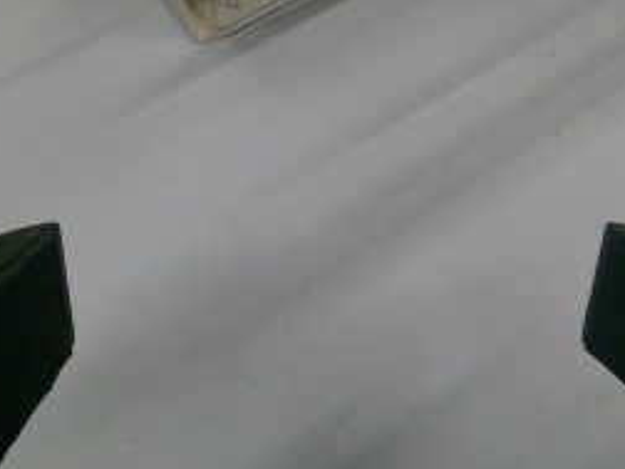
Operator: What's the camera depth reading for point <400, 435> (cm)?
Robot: 14.0 cm
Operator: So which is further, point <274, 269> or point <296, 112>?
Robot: point <296, 112>
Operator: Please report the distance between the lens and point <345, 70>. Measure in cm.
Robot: 20.0 cm
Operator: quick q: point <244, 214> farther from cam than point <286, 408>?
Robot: yes
